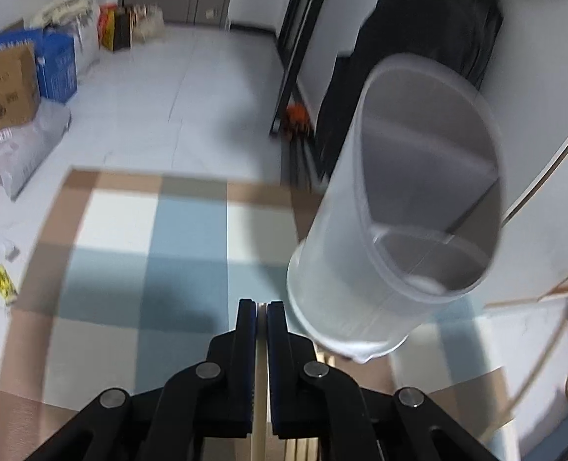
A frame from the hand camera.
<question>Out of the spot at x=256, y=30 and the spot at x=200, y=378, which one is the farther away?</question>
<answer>The spot at x=256, y=30</answer>
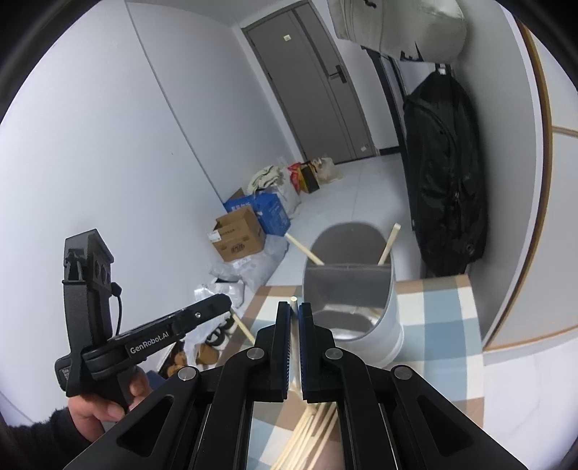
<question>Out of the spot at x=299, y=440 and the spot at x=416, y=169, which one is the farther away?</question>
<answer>The spot at x=416, y=169</answer>
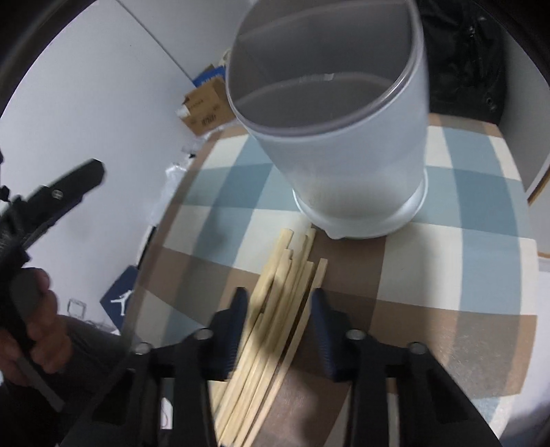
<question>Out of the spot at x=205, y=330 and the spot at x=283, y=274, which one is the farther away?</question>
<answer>The spot at x=283, y=274</answer>
